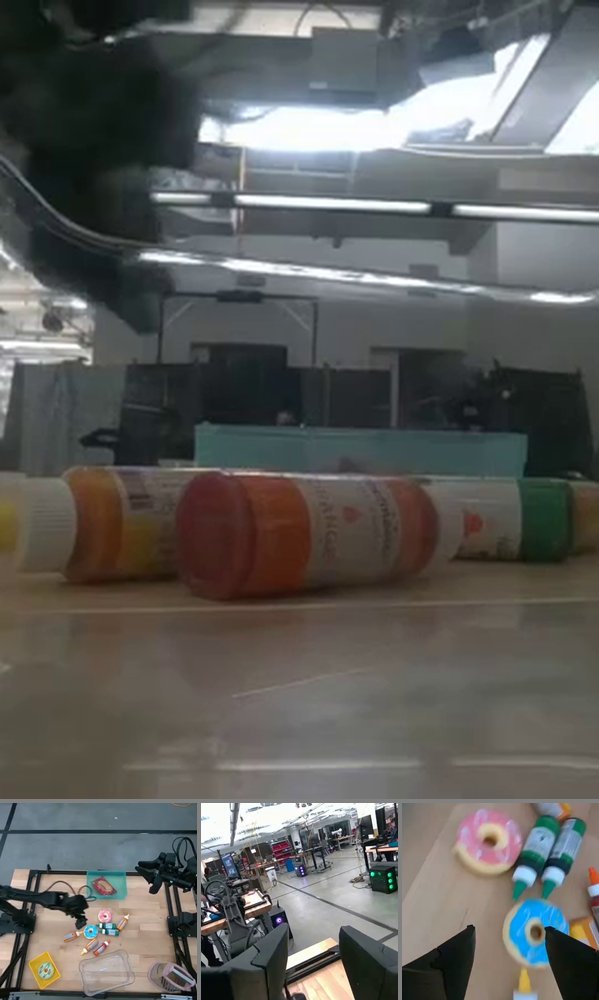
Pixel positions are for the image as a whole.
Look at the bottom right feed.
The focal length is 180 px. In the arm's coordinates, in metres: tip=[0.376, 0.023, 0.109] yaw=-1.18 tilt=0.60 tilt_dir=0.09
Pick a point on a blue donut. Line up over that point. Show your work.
Blue donut: pixel (534, 933)
Where the gripper would land: (483, 938)
Offset right in the image ~ 0.054 m
Offset up in the image ~ 0.006 m
Image right, in the arm's axes = (cos(yaw), sin(yaw)) = (cos(-1.18), sin(-1.18)) = (0.381, -0.925)
Image up, in the arm's axes = (-sin(yaw), cos(yaw)) = (0.925, 0.381)
Move = offset right * image right + offset up * image up = 0.054 * (0.381, -0.925) + 0.006 * (0.925, 0.381) = (0.026, -0.048) m
Target = tip + move = (0.376, 0.023) + (0.026, -0.048) = (0.402, -0.025) m
Length of the move = sqrt(0.026**2 + (-0.048)**2) = 0.055 m
Lined up before the move (within 0.02 m)? 0.055 >= 0.02, so no
